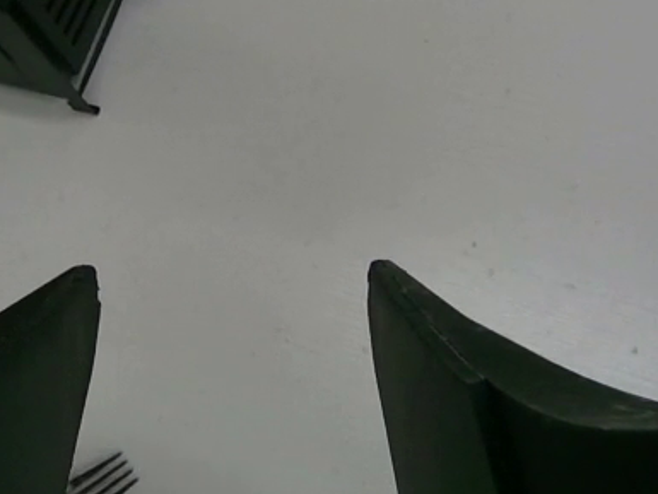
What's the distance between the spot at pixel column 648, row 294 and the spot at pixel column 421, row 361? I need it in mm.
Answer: Somewhere around 338 millimetres.
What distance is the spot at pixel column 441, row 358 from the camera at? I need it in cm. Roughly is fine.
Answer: It's 9 centimetres away.
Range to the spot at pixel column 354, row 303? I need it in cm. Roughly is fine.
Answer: 41 centimetres.
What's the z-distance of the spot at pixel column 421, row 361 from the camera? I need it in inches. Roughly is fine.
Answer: Depth: 4 inches.
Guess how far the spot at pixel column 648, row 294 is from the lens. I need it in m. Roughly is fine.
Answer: Around 0.40 metres.
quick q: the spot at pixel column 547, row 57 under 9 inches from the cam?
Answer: Nope.
